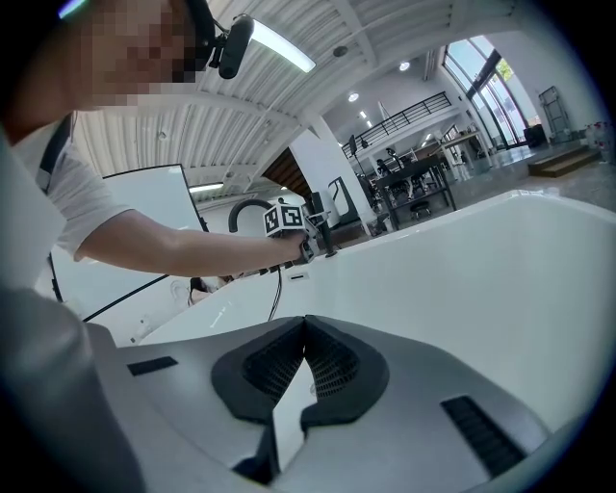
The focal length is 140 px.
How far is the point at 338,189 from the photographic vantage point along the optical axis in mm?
3166

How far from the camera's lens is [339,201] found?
3.275m

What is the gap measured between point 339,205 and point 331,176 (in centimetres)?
106.1

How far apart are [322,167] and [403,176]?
2.377 m

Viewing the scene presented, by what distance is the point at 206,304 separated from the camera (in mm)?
728

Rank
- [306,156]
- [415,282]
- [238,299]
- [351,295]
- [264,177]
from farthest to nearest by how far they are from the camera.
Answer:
1. [264,177]
2. [306,156]
3. [238,299]
4. [351,295]
5. [415,282]

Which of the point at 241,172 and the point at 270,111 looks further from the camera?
the point at 241,172

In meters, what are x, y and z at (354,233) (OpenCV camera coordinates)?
(0.997, -0.212, 2.887)

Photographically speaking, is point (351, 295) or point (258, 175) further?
point (258, 175)

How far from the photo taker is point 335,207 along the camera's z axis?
11.560 ft

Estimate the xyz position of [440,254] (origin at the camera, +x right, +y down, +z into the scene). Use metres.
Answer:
(0.308, 0.025, 0.262)

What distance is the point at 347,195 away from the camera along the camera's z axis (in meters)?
3.043

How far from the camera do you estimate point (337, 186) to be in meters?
3.147

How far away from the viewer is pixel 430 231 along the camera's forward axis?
274 mm

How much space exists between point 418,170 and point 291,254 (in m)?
2.332

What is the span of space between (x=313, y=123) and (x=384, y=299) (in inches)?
133.24

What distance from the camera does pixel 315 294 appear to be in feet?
1.573

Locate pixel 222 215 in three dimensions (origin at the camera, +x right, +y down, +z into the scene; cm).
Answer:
(-270.1, -93.0, 429.9)

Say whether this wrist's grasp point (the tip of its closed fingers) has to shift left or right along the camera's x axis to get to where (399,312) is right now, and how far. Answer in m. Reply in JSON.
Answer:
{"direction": "right", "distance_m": 0.256}

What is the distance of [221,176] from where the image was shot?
3199 millimetres

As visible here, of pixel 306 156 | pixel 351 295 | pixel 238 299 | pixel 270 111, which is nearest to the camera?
pixel 351 295

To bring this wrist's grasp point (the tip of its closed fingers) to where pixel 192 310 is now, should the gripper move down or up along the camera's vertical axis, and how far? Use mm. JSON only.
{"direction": "down", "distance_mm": 346}

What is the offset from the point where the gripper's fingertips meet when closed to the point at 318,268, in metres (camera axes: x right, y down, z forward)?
(0.046, 0.026, 0.358)

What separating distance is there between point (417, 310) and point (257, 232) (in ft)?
16.594

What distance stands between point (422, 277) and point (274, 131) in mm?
3722

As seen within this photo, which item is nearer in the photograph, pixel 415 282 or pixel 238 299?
pixel 415 282

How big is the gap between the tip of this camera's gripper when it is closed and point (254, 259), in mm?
236
